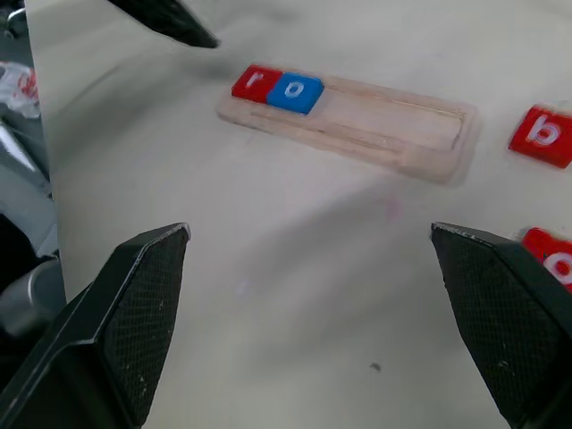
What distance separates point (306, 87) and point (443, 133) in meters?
0.097

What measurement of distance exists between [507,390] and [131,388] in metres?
0.073

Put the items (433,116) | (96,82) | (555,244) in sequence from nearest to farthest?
(555,244) < (433,116) < (96,82)

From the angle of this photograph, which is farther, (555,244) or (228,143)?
(228,143)

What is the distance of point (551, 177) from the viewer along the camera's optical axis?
182mm

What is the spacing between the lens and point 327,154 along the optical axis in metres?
0.221

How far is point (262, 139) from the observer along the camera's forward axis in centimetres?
24.0

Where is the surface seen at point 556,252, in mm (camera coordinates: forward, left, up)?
(159, -125, -18)

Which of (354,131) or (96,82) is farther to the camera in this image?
(96,82)

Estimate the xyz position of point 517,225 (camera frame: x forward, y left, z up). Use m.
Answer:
(0.172, -0.116, -0.006)

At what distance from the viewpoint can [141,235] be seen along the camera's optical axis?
0.276 ft

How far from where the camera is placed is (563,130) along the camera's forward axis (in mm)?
192

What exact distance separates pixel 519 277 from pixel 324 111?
0.193 meters

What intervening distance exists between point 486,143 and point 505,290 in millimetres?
162

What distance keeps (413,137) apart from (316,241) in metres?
0.091

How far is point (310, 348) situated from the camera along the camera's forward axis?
16.4 centimetres

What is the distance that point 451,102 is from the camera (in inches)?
8.76

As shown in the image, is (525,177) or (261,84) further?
(261,84)

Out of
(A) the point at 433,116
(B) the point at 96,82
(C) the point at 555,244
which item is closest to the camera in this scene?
(C) the point at 555,244

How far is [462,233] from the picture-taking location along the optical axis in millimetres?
87

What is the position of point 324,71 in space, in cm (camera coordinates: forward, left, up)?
(26.2, -3.2, 10.6)

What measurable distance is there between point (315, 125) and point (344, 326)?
132mm

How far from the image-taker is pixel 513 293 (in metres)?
0.067
